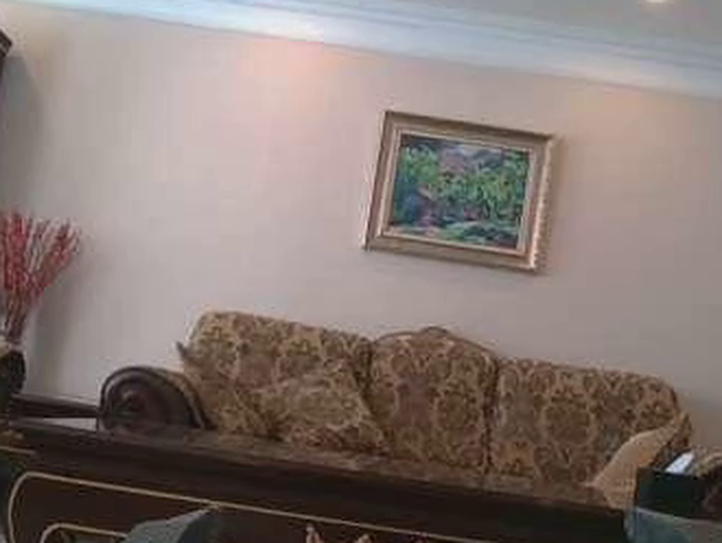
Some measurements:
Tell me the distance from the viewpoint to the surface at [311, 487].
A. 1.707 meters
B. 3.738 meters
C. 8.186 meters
A.

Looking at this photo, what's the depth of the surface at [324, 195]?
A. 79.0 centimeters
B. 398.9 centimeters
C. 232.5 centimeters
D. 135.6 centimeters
B.

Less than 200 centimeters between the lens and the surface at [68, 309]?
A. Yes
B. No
B.

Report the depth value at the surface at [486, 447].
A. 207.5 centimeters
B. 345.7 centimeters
B.

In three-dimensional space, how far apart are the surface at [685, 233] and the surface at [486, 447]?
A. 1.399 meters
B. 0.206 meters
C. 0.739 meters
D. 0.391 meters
A.

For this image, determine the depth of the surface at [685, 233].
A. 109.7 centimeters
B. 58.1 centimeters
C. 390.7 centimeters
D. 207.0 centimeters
C.

